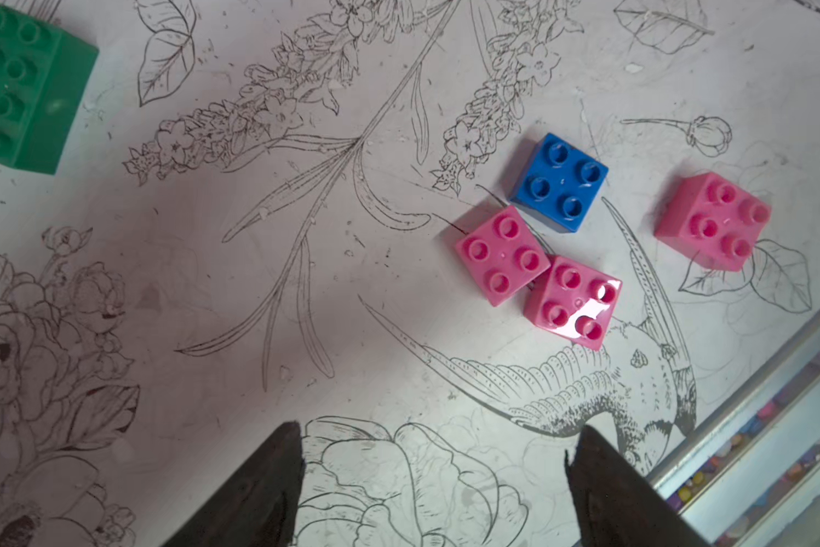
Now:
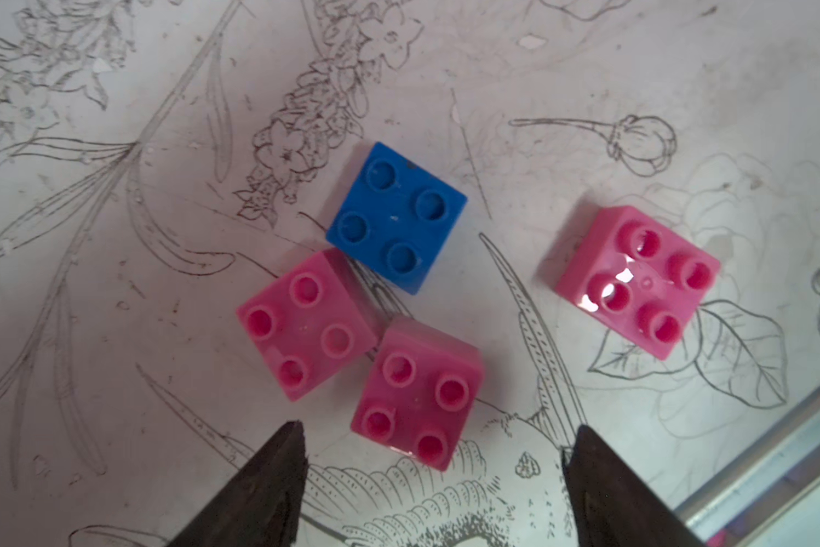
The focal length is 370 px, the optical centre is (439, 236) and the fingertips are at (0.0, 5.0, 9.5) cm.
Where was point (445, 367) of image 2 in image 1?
[598, 278]
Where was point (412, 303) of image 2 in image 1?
[559, 244]
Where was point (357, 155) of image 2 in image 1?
[521, 144]
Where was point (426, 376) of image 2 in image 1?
[588, 284]
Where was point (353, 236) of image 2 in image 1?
[541, 193]
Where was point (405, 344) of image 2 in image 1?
[572, 264]
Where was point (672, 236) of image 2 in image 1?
[741, 190]
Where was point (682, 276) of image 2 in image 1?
[750, 214]
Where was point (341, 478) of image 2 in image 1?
[507, 373]
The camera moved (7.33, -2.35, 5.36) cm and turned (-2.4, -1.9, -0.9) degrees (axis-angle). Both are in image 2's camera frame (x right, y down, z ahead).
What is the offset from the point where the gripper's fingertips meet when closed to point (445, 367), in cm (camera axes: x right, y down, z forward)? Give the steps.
Same point in image 1: (598, 278)
Lens distortion: small
Without the rotation = (598, 278) rotated by (2.4, 1.9, 0.9) degrees = (612, 265)
Disparity in x = 612 − 445 = 167 px
Pixels from centre = 612 − 439 = 173 px
Depth = (focal length × move right − pixels from centre × move ahead) / disparity = (370 × 7.33 − 173 × 5.36) / 167 = (2712.1 − 927.28) / 167 = 1784.82 / 167 = 10.7 cm
Right of the camera ≈ 0.2 cm
Down from the camera ≈ 3.5 cm
From the fingertips = (right, down, depth) − fingertips = (0.2, 3.5, 10.7) − (0.0, 5.0, 9.5) = (0.2, -1.5, 1.2) cm
Is that point where the fingertips would close? no
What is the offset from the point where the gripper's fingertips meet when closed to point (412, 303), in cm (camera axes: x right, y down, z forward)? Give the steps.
Same point in image 1: (559, 244)
Lens distortion: small
Without the rotation = (559, 244) rotated by (2.4, 1.9, 0.9) degrees = (573, 231)
Disparity in x = 573 − 412 = 161 px
Pixels from centre = 573 − 439 = 134 px
Depth = (focal length × move right − pixels from centre × move ahead) / disparity = (370 × 7.33 − 134 × 5.36) / 161 = (2712.1 − 718.24) / 161 = 1993.86 / 161 = 12.4 cm
Right of the camera = (x − centre x) × depth / focal length = (412 − 439) × 12.4 / 370 = -0.9 cm
Down from the camera = (y − centre y) × depth / focal length = (303 − 236) × 12.4 / 370 = 2.2 cm
From the fingertips = (right, down, depth) − fingertips = (-0.9, 2.2, 12.4) − (0.0, 5.0, 9.5) = (-0.9, -2.8, 2.9) cm
Is that point where the fingertips would close? no
